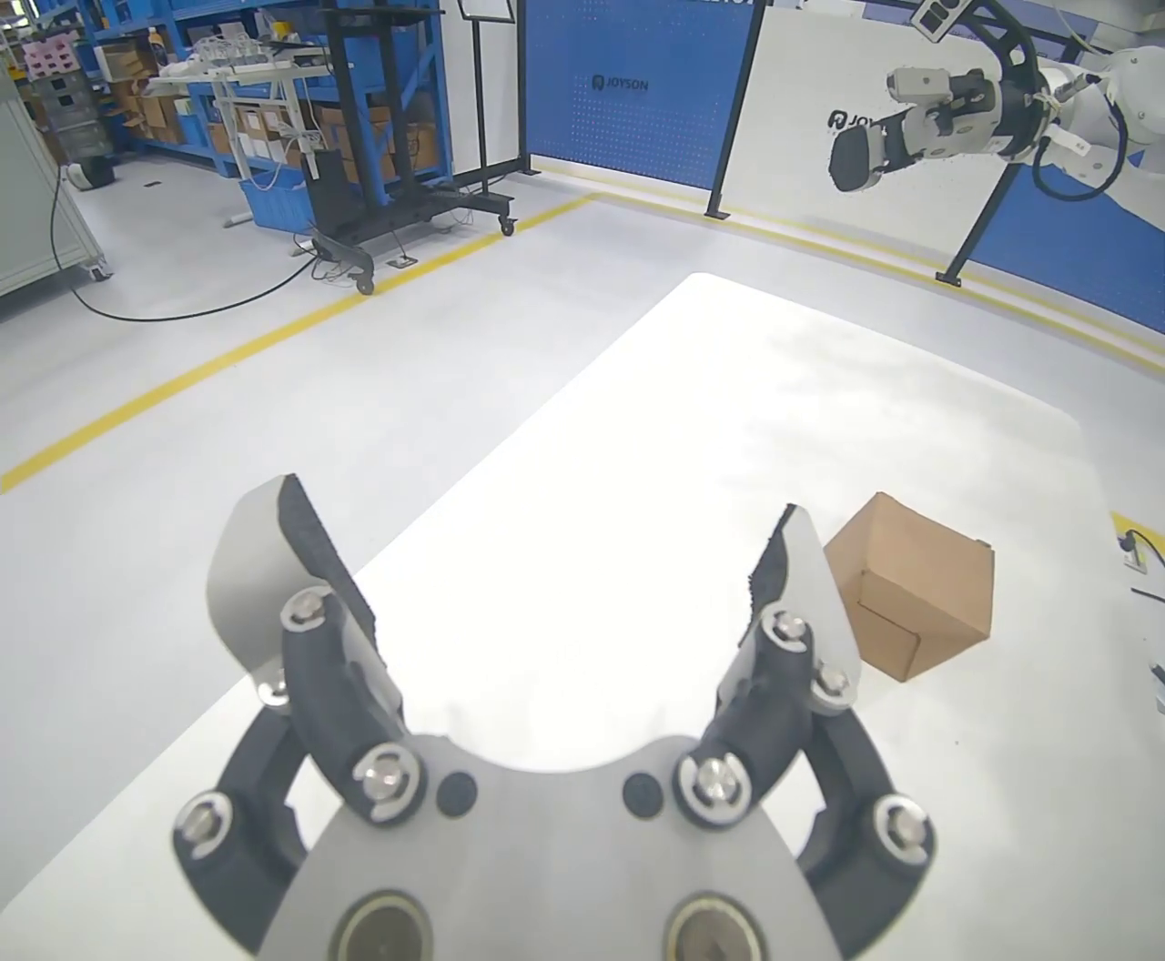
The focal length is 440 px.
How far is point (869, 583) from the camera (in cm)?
26.9
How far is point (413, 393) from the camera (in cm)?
146.7
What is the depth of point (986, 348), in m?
1.880
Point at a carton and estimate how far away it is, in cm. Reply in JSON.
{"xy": [915, 582], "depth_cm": 26.0}
